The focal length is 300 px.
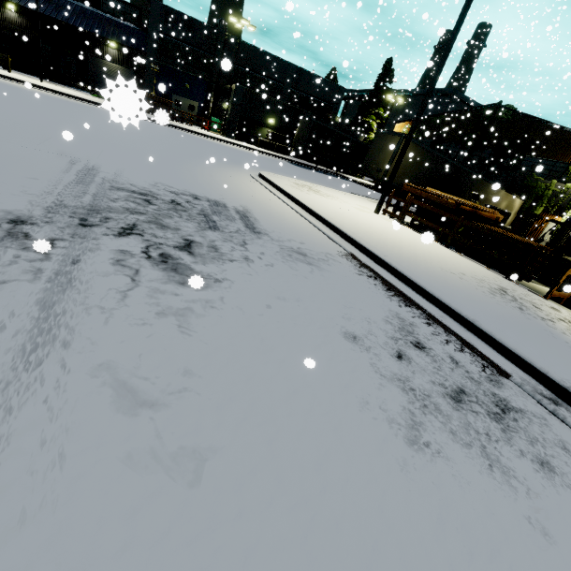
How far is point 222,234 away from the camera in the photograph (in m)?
6.20

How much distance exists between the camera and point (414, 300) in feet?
19.3

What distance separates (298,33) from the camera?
213 inches

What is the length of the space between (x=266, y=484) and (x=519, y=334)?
545 centimetres

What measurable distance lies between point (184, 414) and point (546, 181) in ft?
105

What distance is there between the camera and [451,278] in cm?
751

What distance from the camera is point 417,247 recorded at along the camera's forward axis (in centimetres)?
965

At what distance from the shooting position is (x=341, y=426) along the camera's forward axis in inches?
106

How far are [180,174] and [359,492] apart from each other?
409 inches

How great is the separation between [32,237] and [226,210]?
4.59m

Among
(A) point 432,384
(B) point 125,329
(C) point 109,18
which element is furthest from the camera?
(C) point 109,18

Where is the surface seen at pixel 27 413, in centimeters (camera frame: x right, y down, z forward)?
(-175, 86, 199)

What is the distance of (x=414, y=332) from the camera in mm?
4808

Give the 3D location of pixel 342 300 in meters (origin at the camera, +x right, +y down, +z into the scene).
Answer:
(0.96, 0.25, 5.10)

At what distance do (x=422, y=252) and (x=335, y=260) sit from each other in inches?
154

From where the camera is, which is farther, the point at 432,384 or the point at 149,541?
the point at 432,384

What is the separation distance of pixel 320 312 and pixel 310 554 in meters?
2.99

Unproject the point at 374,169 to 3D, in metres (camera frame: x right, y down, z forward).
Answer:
(5.80, -7.50, 19.60)

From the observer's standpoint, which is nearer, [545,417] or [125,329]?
[125,329]

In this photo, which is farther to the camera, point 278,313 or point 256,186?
point 256,186

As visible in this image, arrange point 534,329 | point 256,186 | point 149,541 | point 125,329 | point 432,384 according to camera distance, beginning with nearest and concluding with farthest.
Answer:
point 149,541 → point 125,329 → point 432,384 → point 534,329 → point 256,186

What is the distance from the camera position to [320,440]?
2.51m

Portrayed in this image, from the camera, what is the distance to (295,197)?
11.3 m
